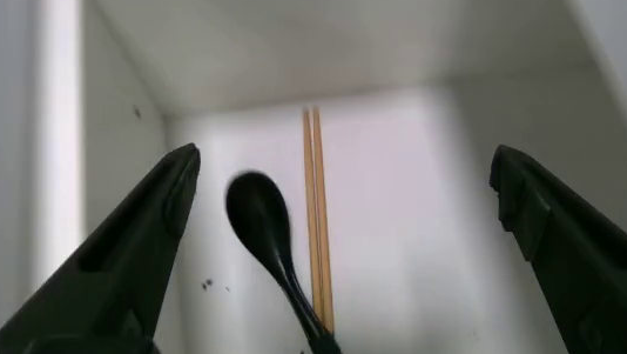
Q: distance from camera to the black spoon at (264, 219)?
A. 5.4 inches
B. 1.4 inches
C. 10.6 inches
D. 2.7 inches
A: C. 10.6 inches
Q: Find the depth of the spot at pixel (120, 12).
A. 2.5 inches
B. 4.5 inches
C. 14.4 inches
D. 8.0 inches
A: D. 8.0 inches
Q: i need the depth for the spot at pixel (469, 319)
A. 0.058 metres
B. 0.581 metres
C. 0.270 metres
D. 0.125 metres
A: C. 0.270 metres
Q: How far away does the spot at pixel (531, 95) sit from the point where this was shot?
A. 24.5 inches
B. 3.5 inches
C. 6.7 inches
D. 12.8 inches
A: D. 12.8 inches
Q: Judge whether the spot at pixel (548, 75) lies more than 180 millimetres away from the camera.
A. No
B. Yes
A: B. Yes
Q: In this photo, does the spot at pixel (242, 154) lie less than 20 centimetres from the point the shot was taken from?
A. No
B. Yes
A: A. No
